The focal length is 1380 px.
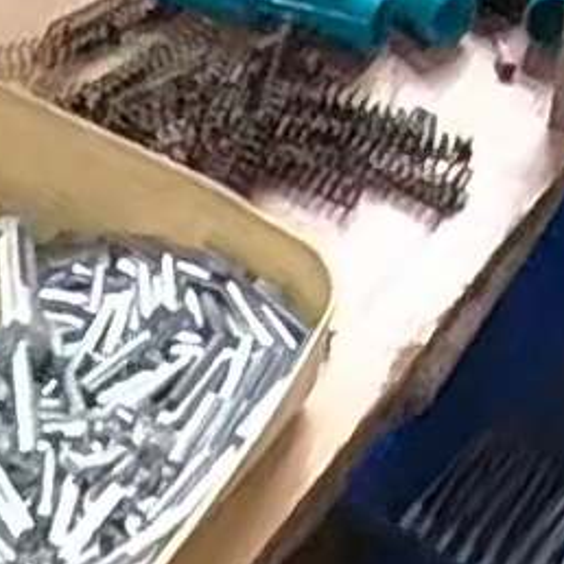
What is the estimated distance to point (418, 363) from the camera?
485 mm

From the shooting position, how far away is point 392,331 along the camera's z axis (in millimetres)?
496

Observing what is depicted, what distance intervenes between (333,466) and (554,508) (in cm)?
37.2

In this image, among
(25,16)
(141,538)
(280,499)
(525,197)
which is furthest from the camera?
(25,16)

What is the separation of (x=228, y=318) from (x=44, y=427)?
74 mm

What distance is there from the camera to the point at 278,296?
0.46 metres

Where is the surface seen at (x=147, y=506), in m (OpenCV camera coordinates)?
(-0.038, 0.063, 0.395)

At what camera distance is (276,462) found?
0.45 m

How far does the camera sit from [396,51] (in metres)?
0.64

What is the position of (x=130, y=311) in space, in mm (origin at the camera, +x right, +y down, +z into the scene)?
(-50, 10, 459)

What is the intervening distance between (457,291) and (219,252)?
0.317 feet

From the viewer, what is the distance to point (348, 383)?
1.553 ft

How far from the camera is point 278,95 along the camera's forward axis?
0.56 meters

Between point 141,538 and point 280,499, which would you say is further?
point 280,499

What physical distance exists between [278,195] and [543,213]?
108 millimetres

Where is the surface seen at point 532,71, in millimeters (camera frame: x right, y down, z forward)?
(115, -97, 628)

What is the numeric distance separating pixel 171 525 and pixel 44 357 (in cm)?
8.0

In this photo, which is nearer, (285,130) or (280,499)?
(280,499)

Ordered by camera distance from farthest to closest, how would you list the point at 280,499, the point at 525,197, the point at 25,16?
the point at 25,16
the point at 525,197
the point at 280,499

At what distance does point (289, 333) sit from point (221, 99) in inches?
5.13

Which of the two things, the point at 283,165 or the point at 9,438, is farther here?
the point at 283,165

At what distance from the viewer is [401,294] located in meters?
0.52

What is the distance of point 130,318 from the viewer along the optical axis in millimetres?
456
